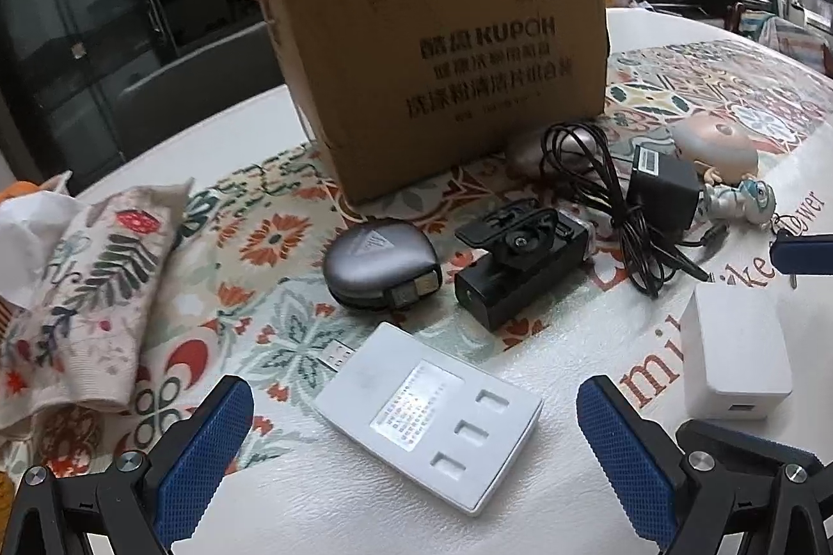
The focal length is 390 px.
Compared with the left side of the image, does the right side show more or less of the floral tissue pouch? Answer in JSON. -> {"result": "less"}
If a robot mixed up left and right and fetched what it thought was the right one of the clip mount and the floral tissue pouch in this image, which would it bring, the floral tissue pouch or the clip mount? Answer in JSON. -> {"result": "the floral tissue pouch"}
